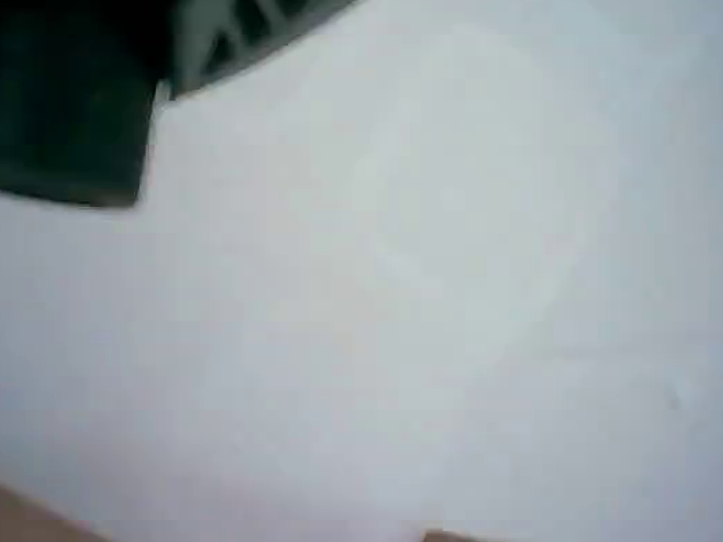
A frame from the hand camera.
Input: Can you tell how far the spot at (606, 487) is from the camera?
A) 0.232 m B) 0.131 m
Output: A
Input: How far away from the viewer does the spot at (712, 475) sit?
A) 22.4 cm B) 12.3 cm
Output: A
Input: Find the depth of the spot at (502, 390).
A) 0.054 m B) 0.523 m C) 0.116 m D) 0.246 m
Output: D
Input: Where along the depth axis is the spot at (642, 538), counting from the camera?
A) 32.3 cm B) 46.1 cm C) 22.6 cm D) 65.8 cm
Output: C
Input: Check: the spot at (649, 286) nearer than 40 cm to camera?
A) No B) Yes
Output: B
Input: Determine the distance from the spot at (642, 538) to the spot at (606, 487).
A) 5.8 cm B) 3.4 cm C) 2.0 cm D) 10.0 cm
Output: C
